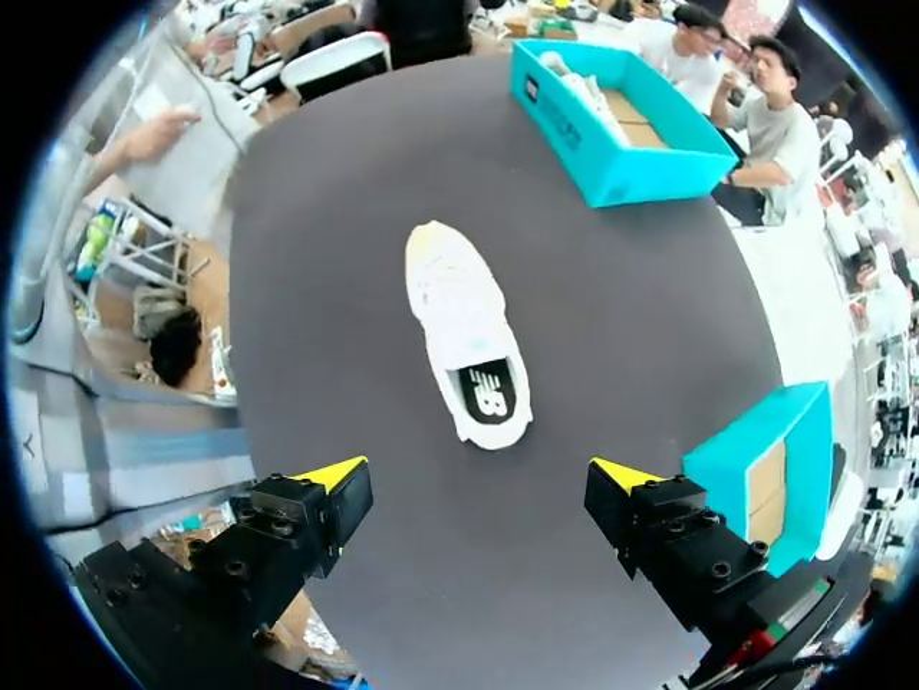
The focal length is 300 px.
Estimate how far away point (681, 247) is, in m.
0.415
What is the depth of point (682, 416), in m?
0.373
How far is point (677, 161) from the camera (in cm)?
30.8
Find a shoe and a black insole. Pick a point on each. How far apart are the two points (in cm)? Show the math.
Shoe: pixel (454, 293), depth ~ 29.8 cm
Black insole: pixel (490, 396), depth ~ 34.2 cm
Gap across the image ~ 11.4 cm
Depth gap = 34.2 - 29.8 = 4.4 cm
Straight-line distance = sqrt(gap across the image**2 + depth gap**2) = sqrt(11.4**2 + 4.4**2) = 12.2 cm
